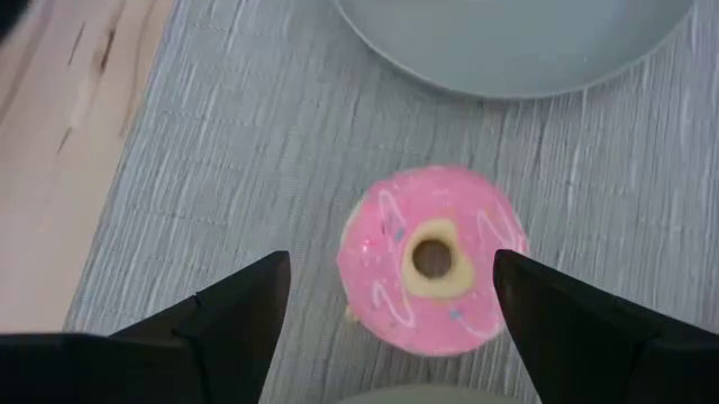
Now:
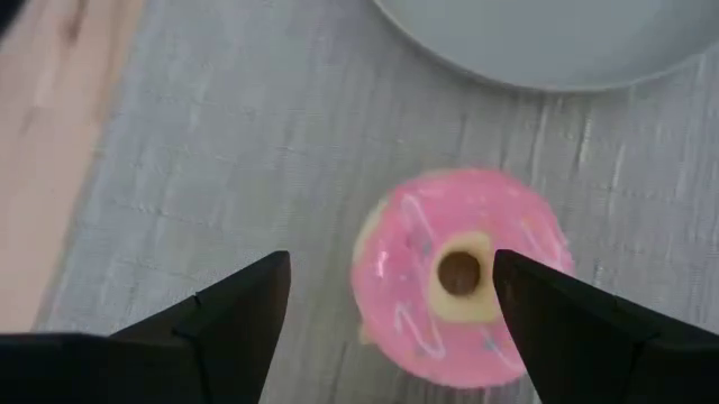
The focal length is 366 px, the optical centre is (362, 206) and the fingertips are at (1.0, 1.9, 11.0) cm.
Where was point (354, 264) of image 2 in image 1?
[340, 251]
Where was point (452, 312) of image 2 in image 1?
[422, 289]
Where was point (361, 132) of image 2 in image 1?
[346, 140]
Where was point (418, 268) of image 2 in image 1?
[392, 251]
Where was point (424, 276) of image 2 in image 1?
[397, 258]
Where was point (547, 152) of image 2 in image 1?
[510, 152]
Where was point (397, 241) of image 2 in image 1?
[374, 229]
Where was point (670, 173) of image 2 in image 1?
[621, 167]
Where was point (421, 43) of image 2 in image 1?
[395, 63]
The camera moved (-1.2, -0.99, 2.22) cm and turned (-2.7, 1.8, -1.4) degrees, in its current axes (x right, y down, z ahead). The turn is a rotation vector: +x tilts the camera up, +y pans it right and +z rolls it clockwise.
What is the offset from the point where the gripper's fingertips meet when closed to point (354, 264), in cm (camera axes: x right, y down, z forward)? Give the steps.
In image 1: (340, 251)
Lens distortion: small
Without the rotation = (340, 251) rotated by (2.7, -1.8, 1.4) degrees = (328, 233)
Parallax in y = 233 - 264 = -31 px
Pixels from centre = 233 - 206 = 27 px
Depth = (focal length * move down - pixels from centre * move ahead) / parallax = (366 * (-0.99) - 27 * 2.22) / (-31) = (-362.34 - 59.94) / (-31) = -422.28 / (-31) = 13.6 cm
Right of the camera = (x - centre x) * depth / focal length = (354 - 362) * 13.6 / 366 = -0.3 cm
Down from the camera = (y - centre y) * depth / focal length = (264 - 206) * 13.6 / 366 = 2.2 cm
Offset = (right, down, depth) - fingertips = (-0.3, 2.2, 13.6) - (1.0, 1.9, 11.0) = (-1.3, 0.3, 2.6) cm
Would the fingertips close on that exact spot? no
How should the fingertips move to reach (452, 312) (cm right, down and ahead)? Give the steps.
In image 1: (422, 289)
Lens distortion: small
Without the rotation = (422, 289) rotated by (2.7, -1.8, 1.4) degrees = (408, 272)
Parallax in x = 408 - 452 = -44 px
Pixels from centre = 408 - 362 = 46 px
Depth = (focal length * move right - pixels from centre * move ahead) / parallax = (366 * (-1.2) - 46 * 2.22) / (-44) = (-439.2 - 102.12) / (-44) = -541.32 / (-44) = 12.3 cm
Right of the camera = (x - centre x) * depth / focal length = (452 - 362) * 12.3 / 366 = 3.0 cm
Down from the camera = (y - centre y) * depth / focal length = (312 - 206) * 12.3 / 366 = 3.6 cm
Offset = (right, down, depth) - fingertips = (3.0, 3.6, 12.3) - (1.0, 1.9, 11.0) = (2.0, 1.7, 1.3) cm
Would the fingertips close on that exact spot? no
